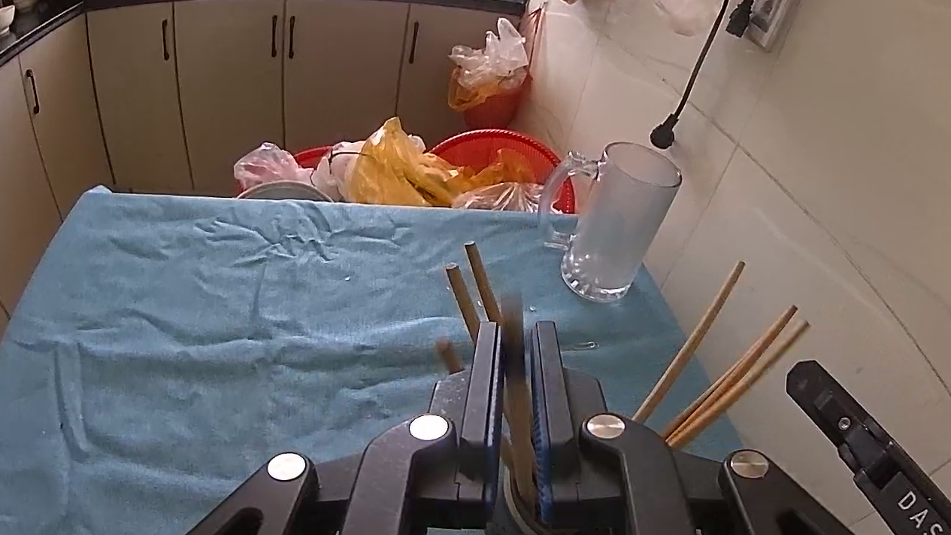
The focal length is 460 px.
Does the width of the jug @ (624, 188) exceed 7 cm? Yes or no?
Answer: Yes
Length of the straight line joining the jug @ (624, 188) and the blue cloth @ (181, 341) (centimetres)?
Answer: 41.6
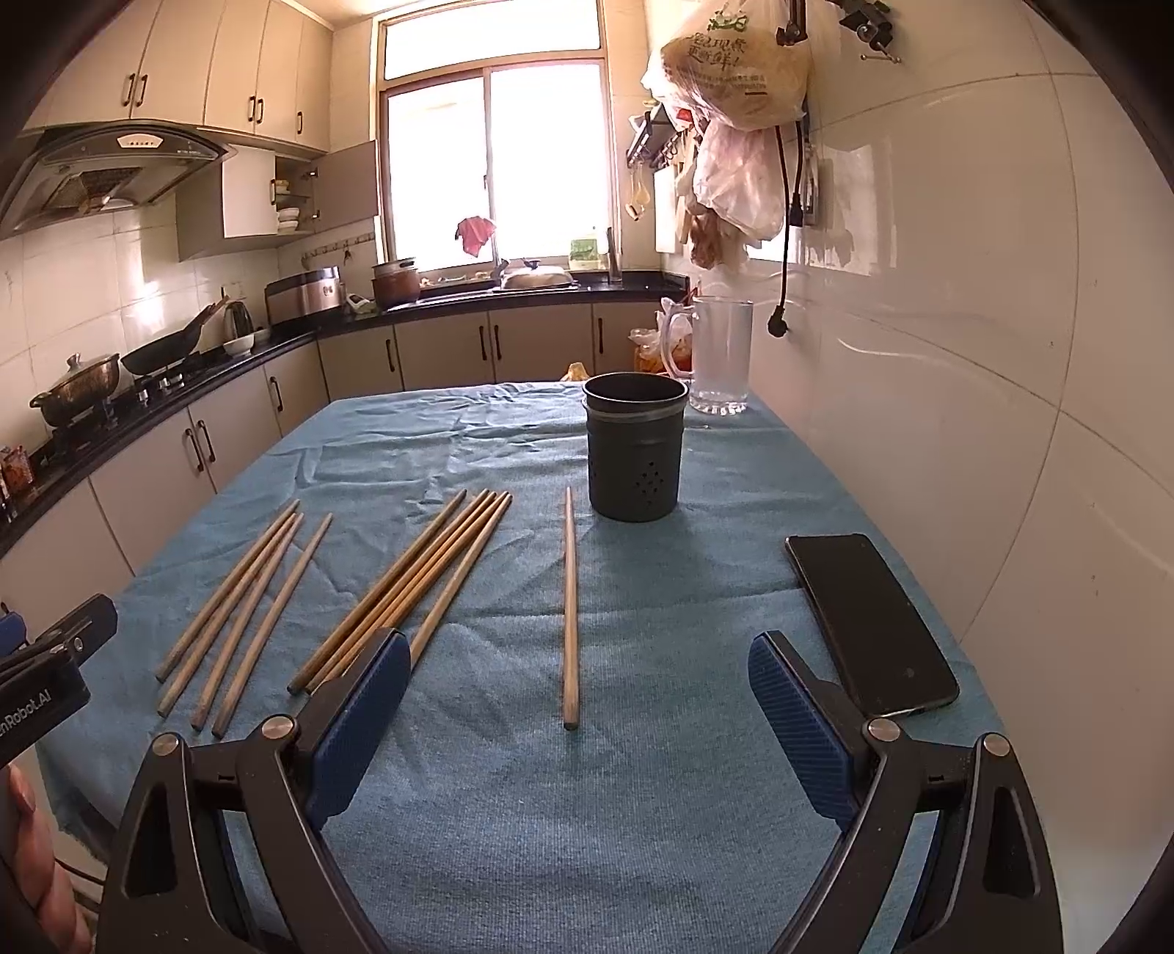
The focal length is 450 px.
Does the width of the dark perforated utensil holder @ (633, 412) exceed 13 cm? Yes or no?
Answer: No
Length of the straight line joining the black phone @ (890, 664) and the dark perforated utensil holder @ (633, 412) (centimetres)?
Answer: 23.5
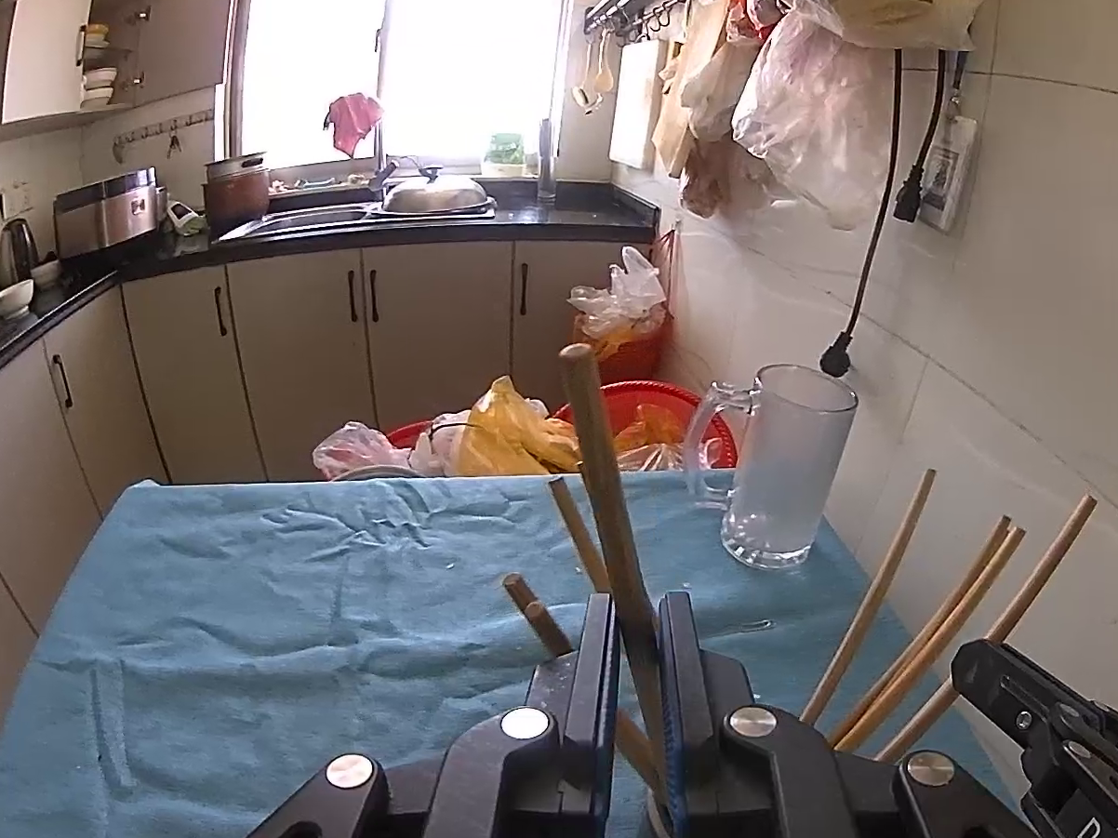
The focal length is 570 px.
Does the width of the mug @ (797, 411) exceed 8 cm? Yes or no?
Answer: Yes
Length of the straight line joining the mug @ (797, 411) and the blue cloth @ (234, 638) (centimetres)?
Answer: 43.3
